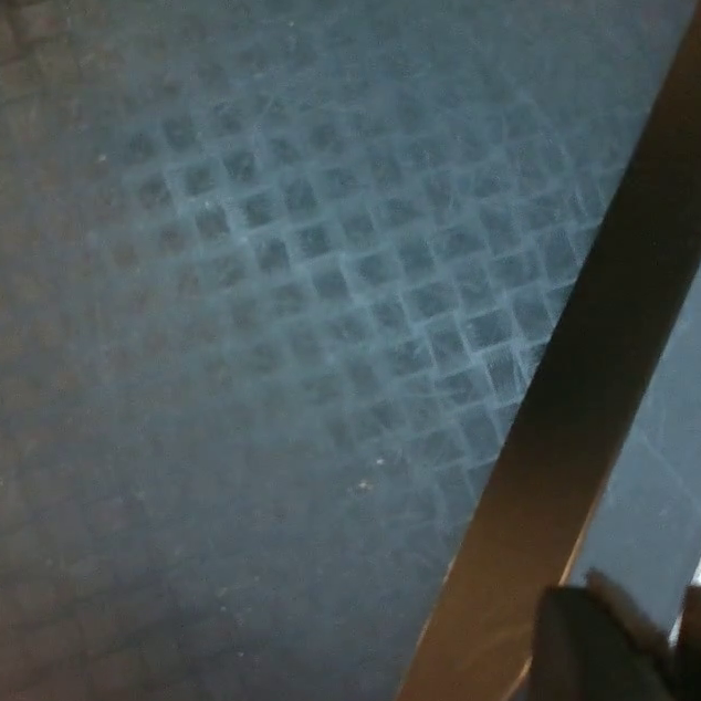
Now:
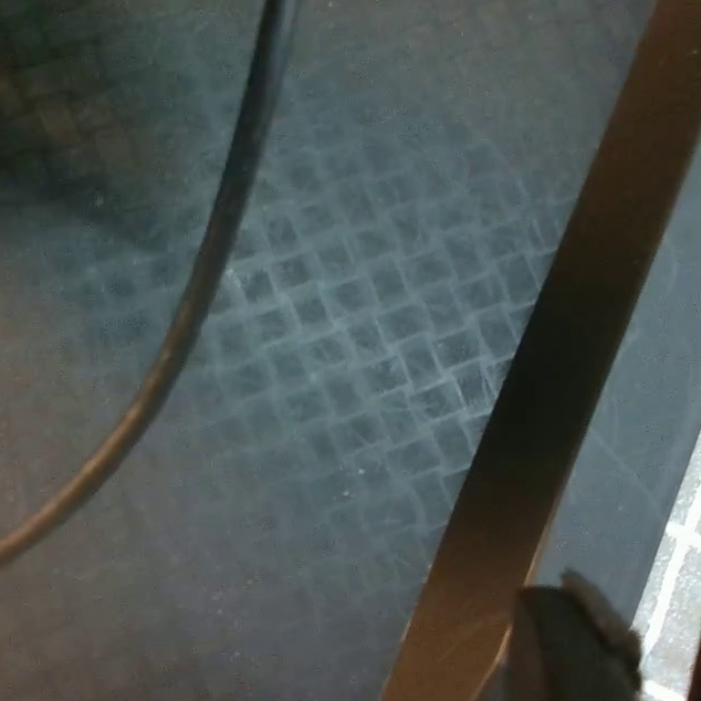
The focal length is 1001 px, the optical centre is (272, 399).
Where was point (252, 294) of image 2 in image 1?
[267, 265]
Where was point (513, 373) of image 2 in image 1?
[547, 358]
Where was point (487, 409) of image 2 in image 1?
[518, 397]
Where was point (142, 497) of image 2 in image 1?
[142, 484]
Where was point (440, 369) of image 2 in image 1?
[469, 352]
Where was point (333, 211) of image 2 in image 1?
[358, 175]
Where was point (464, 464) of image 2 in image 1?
[492, 456]
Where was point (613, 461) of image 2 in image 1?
[657, 462]
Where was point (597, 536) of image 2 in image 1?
[637, 543]
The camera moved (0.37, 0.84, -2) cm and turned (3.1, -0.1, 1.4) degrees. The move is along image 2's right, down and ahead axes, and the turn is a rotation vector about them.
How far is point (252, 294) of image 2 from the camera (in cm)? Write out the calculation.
Same point in image 1: (267, 265)
Lens distortion: small
Corrected for the turn = (267, 265) rotated by (-3.1, 0.1, -1.4) degrees = (266, 320)
Shift in y = 320 − 294 = 26 px
Pixels from centre = 320 − 399 = -79 px
Depth = (focal length × move down − pixels from centre × move ahead) ÷ shift = (1001 × 0.84 − (-79) × (-2)) ÷ 26 = (840.84 − 158) ÷ 26 = 682.84 ÷ 26 = 26.3 cm
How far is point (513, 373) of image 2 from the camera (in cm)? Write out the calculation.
Same point in image 1: (547, 358)
Lens distortion: small
Corrected for the turn = (547, 358) rotated by (-3.1, 0.1, -1.4) degrees = (548, 405)
Shift in x = 548 − 513 = 35 px
Pixels from centre = 548 − 272 = 276 px
Depth = (focal length × move right − pixels from centre × move ahead) ÷ shift = (1001 × 0.37 − 276 × (-2)) ÷ 35 = (370.37 − (-552)) ÷ 35 = 922.37 ÷ 35 = 26.4 cm
